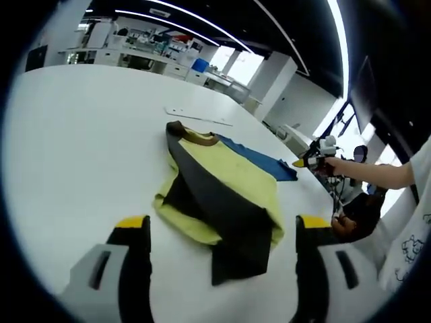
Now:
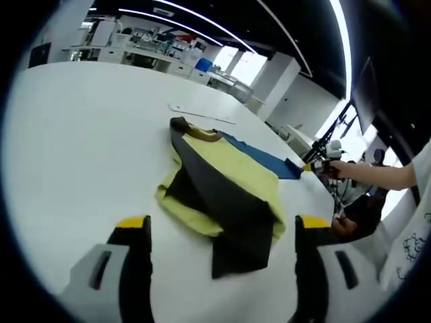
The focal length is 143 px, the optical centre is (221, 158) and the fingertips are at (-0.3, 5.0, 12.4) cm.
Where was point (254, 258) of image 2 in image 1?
[253, 264]
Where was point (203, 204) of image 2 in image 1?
[199, 209]
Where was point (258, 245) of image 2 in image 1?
[257, 251]
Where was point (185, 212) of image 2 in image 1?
[183, 220]
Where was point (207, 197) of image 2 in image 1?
[204, 203]
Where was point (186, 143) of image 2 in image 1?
[183, 148]
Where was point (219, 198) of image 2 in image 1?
[215, 203]
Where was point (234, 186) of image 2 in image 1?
[231, 192]
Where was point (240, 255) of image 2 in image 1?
[239, 262]
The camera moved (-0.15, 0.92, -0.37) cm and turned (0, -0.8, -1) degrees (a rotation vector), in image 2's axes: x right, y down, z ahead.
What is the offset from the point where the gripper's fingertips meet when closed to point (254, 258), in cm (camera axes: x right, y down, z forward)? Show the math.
Match in image 1: (253, 264)
Lens distortion: too large to triangulate
Depth by eye ≈ 14.4 cm
Right of the camera ≈ 4.1 cm
Down from the camera ≈ 12.7 cm
Offset = (right, down, depth) - fingertips = (4.1, 12.7, 14.4) - (-0.3, 5.0, 12.4) = (4.4, 7.7, 2.0) cm
Is that point where the fingertips would close? no
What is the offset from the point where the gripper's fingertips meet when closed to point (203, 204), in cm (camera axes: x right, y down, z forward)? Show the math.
Match in image 1: (199, 209)
Lens distortion: small
Corrected for the turn = (199, 209) rotated by (0, 0.8, 1) degrees = (200, 209)
Shift in y = 209 - 204 = 5 px, too small to triangulate
Depth by eye ≈ 19.0 cm
Right of the camera ≈ -2.6 cm
Down from the camera ≈ 6.4 cm
Offset = (right, down, depth) - fingertips = (-2.6, 6.4, 19.0) - (-0.3, 5.0, 12.4) = (-2.3, 1.4, 6.6) cm
Is that point where the fingertips would close? no
